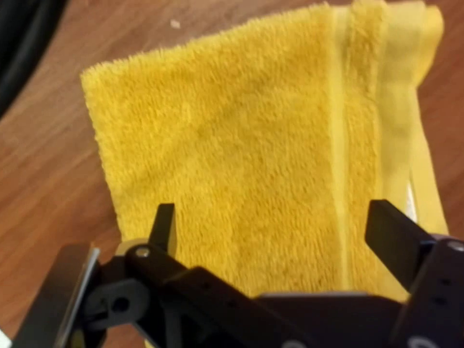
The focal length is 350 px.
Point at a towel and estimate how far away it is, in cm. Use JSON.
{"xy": [257, 126], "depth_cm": 17.1}
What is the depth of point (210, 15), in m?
0.18
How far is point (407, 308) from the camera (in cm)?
7.9
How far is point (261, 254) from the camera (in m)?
0.18
